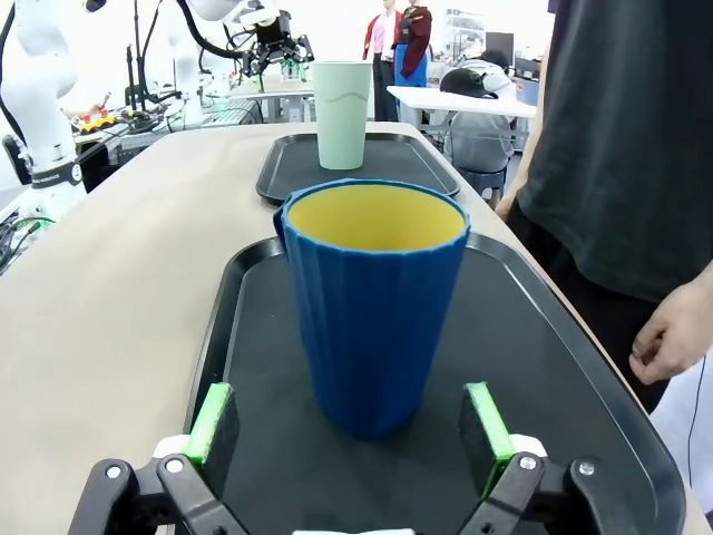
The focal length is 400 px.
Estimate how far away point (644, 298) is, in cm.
31.4
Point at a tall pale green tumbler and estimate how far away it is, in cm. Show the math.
Location: (341, 112)
Opposite edges: (316, 115), (367, 115)
Size in the image = 367 − 316 = 51 px
True size ≈ 7.2 cm
Depth = focal length × true size ÷ size in the image = 400 × 7.2 ÷ 51 = 56.5 cm
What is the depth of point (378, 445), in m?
0.21
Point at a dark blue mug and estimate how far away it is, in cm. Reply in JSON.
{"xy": [373, 301], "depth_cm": 15.2}
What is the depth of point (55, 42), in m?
0.57
